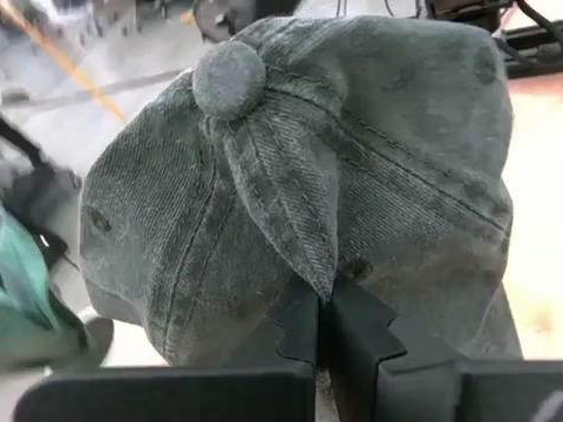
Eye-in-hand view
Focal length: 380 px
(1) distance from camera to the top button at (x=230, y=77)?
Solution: It's roughly 3.5 in from the lens.
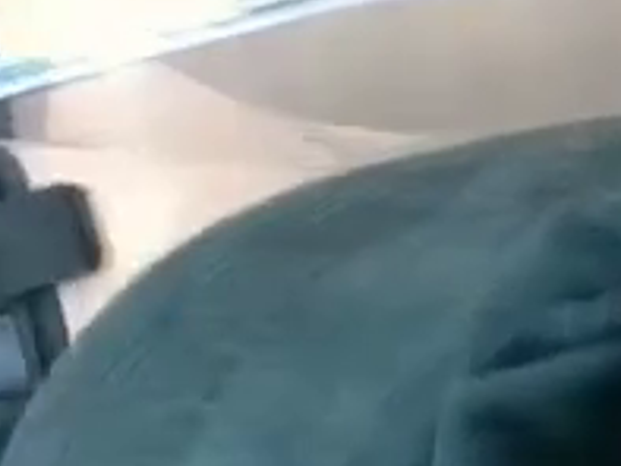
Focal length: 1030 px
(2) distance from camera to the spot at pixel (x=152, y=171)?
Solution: It's roughly 9.1 in from the lens.
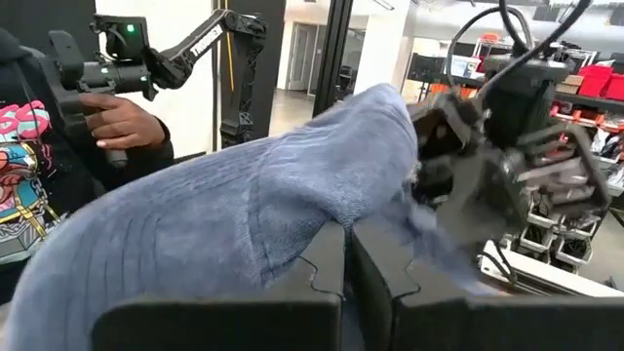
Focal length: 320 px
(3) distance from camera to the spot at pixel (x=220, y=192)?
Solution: It's roughly 4.6 in from the lens.
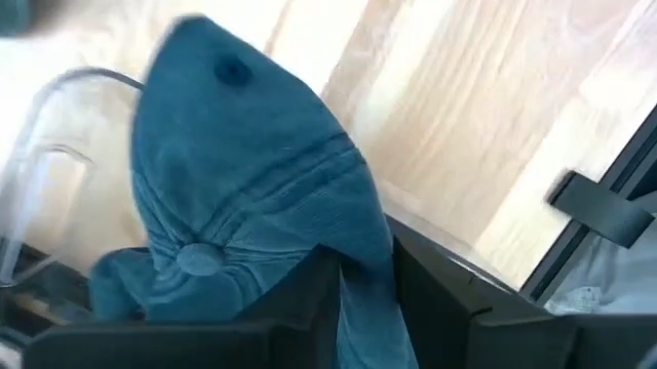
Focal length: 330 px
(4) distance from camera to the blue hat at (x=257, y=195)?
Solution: It's roughly 4.1 in from the lens.
